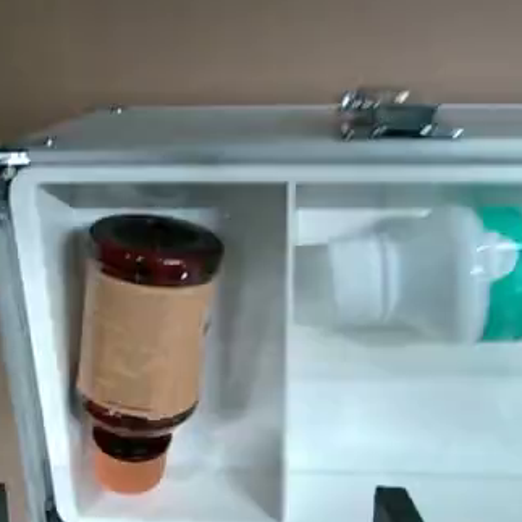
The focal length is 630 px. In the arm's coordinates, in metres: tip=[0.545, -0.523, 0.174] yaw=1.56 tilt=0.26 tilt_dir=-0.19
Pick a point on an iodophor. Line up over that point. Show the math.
Iodophor: at (146, 335)
Where the gripper would land: (221, 334)
Error right in the picture ≈ -0.020 m
Error up in the picture ≈ 0.020 m
Picture right, in the arm's axes = (cos(yaw), sin(yaw)) = (cos(1.56), sin(1.56)) = (0.011, 1.000)
Picture up, in the arm's axes = (-sin(yaw), cos(yaw)) = (-1.000, 0.011)
Move = error right × picture right + error up × picture up = -0.020 × (0.011, 1.000) + 0.020 × (-1.000, 0.011) = (-0.020, -0.020) m
Goal = tip + move = (0.545, -0.523) + (-0.020, -0.020) = (0.525, -0.543) m
Length of the move = √((-0.020)² + (-0.020)²) = 0.028 m
Lined up to begin with (within 0.02 m)? 0.028 ≥ 0.02, so no
